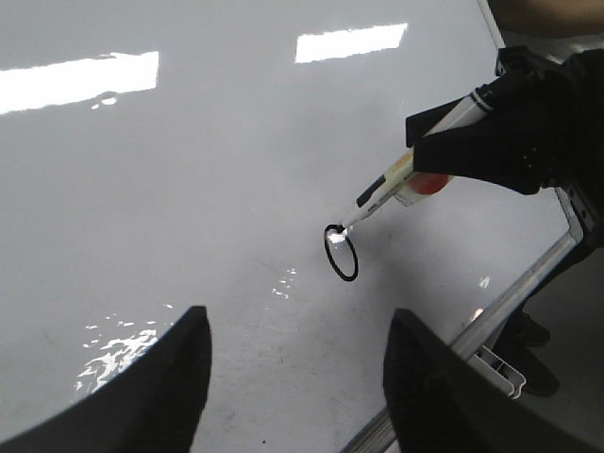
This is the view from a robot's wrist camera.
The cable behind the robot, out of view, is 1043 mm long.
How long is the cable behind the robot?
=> 1043 mm
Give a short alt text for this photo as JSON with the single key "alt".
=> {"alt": "A black gripper holds a slim white object against a shiny pale board"}
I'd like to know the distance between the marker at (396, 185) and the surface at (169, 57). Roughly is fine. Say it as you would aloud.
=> One hundred sixty-one millimetres.
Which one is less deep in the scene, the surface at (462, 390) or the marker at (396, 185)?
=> The surface at (462, 390).
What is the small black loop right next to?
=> It is right next to the tip of the white, pen-like object.
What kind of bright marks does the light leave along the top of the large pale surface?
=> white, glare-like bands
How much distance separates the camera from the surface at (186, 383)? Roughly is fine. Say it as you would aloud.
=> Eighty-seven millimetres.
